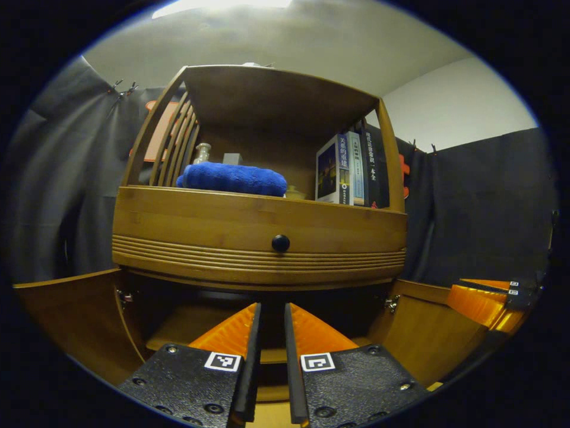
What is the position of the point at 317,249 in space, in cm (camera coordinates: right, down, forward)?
(4.8, 6.1, 27.5)

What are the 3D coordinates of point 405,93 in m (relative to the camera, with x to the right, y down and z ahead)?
(1.155, -1.289, 1.169)

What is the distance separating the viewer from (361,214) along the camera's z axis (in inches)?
11.73

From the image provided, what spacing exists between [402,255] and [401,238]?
3.8cm

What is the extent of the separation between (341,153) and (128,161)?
1.601 ft

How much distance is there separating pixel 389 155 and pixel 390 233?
206mm

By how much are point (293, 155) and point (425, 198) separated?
2.223ft

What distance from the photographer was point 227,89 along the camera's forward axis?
1.365ft

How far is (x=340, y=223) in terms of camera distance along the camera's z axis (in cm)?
28.8

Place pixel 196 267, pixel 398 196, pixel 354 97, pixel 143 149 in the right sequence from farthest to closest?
pixel 354 97, pixel 398 196, pixel 143 149, pixel 196 267

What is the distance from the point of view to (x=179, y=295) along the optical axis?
1.566 feet

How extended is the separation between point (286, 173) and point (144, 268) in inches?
22.18

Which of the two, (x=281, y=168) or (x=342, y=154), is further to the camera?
(x=281, y=168)

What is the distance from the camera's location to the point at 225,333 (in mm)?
88

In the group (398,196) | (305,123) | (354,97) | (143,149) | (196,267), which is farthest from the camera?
(305,123)

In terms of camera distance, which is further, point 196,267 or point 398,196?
point 398,196

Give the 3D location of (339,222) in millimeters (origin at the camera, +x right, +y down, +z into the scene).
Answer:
(86, 14, 288)

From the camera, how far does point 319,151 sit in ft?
1.969

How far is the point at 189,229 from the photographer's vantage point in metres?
0.240

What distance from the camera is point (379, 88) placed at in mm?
1372

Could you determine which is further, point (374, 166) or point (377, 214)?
point (374, 166)

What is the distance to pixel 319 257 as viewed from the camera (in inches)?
10.85

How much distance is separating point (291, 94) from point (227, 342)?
0.595m
